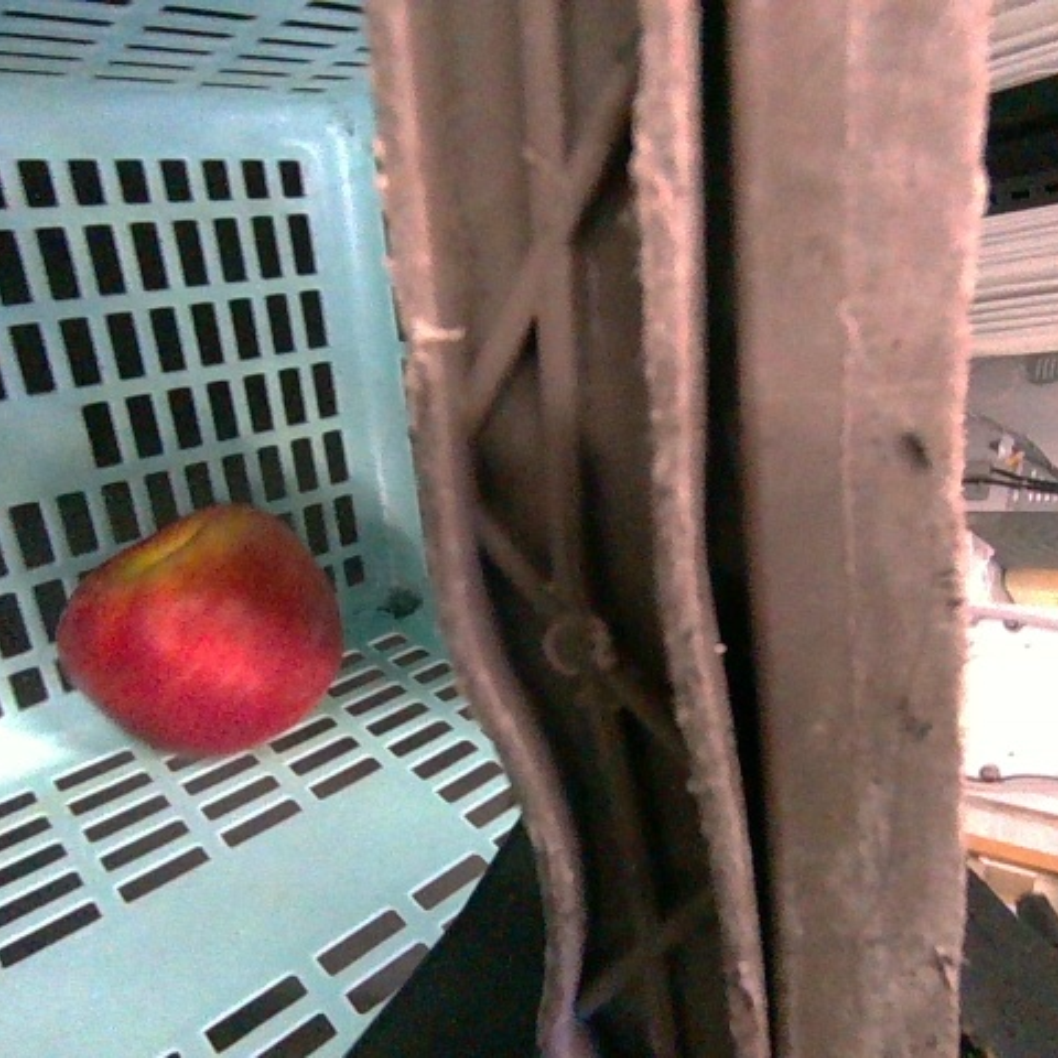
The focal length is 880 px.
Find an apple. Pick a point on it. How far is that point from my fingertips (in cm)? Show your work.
Where the fingertips would meet: at (692, 723), depth: about 10.2 cm
Apple: at (203, 638), depth: about 25.2 cm
Forward = object depth - fingertip depth = 25.2 - 10.2 = 15.0 cm
Right of the fingertips: about -12.8 cm
Down from the fingertips: about 0.7 cm
Total distance = sqrt(forward^2 + right^2 + down^2) = sqrt(15.0^2 + (-12.8)^2 + 0.7^2) = 19.7 cm
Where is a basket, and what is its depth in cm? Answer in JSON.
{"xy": [155, 325], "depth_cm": 28.3}
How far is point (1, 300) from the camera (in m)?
0.253
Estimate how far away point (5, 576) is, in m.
0.273
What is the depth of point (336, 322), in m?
0.323
